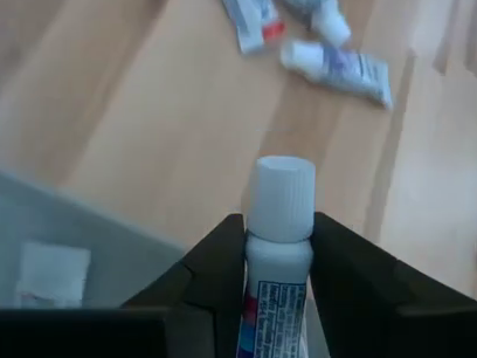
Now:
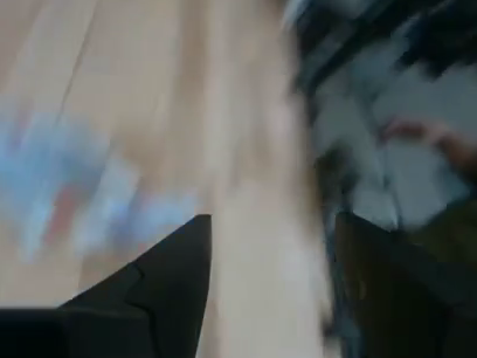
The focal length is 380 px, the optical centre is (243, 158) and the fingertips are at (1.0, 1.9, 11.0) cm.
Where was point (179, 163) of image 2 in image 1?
[385, 31]
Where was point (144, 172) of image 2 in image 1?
[351, 31]
